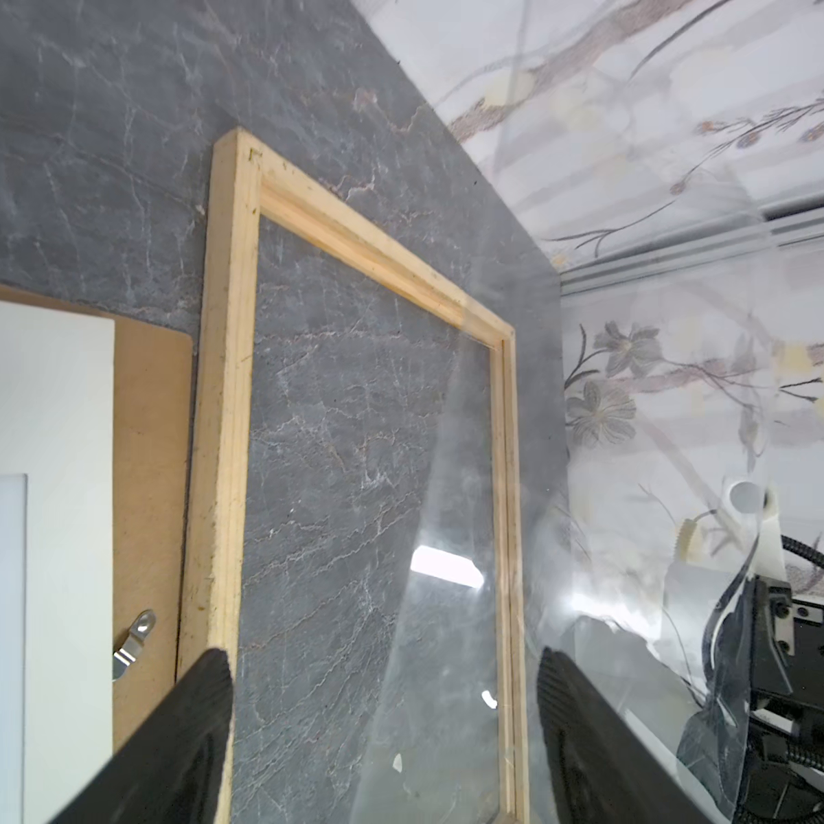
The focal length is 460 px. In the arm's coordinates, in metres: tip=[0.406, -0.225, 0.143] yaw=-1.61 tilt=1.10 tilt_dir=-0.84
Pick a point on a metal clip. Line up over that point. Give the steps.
Metal clip: at (134, 643)
Where the gripper would land: (101, 606)
Offset right in the image: about 0.015 m
Offset up in the image: about -0.014 m
Image right, in the arm's axes = (cos(yaw), sin(yaw)) = (cos(-1.61), sin(-1.61)) = (-0.039, -0.999)
Image up, in the arm's axes = (-sin(yaw), cos(yaw)) = (0.999, -0.039)
Move = offset right * image right + offset up * image up = 0.015 * (-0.039, -0.999) + (-0.014) * (0.999, -0.039) = (-0.015, -0.014) m
New position = tip + move = (0.406, -0.225) + (-0.015, -0.014) = (0.391, -0.239) m
Distance to move = sqrt((-0.015)^2 + (-0.014)^2) = 0.021 m
Lined up to begin with (within 0.02 m)? 0.021 >= 0.02, so no
